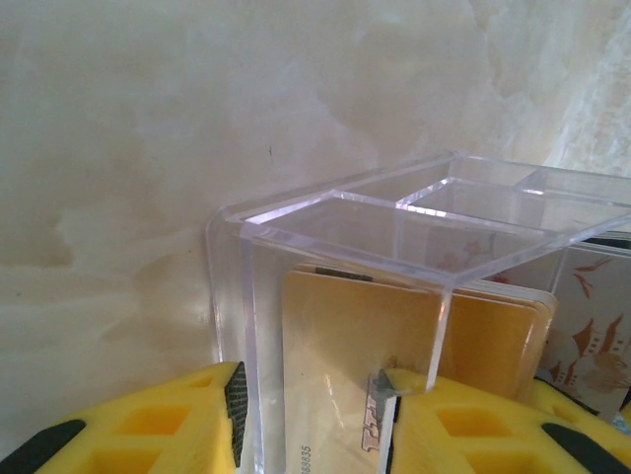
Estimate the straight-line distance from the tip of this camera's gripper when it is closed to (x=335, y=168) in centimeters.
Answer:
5.3

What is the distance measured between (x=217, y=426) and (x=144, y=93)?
59mm

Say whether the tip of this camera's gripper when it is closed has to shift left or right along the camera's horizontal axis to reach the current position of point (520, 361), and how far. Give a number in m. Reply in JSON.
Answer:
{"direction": "right", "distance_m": 0.042}

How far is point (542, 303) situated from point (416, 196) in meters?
0.059

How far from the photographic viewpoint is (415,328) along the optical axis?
0.268 feet

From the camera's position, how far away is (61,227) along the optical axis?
0.063 meters

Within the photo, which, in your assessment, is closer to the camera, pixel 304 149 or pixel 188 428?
pixel 188 428

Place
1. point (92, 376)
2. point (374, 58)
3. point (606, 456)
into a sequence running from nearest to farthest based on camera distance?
point (606, 456)
point (92, 376)
point (374, 58)

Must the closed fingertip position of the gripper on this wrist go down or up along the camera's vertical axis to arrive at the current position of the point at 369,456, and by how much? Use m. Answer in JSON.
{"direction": "down", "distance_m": 0.022}

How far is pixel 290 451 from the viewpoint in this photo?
0.369 feet

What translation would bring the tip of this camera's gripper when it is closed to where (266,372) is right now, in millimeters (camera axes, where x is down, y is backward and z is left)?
(2, -12, 12)

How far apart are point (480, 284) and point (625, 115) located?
0.283 m

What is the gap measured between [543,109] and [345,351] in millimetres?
155

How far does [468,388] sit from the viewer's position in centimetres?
7.6

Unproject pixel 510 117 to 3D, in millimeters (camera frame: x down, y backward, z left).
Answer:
(-50, -155, -81)

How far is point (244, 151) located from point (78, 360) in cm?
5.2

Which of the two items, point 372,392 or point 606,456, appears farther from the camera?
point 372,392

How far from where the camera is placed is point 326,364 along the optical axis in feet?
0.310

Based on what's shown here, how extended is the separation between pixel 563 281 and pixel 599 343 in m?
0.018

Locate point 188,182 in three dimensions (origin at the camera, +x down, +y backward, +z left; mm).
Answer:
(-11, -75, 23)

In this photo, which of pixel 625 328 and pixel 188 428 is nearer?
pixel 188 428

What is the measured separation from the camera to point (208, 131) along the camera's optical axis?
0.245 ft

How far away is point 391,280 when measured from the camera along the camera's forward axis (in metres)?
0.082

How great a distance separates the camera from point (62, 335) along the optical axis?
69 mm

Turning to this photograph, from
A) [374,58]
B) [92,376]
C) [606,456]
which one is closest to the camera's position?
[606,456]

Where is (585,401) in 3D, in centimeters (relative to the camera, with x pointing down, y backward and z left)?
(4.2, -10.0, -7.2)

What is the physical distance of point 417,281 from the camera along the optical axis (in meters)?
0.080
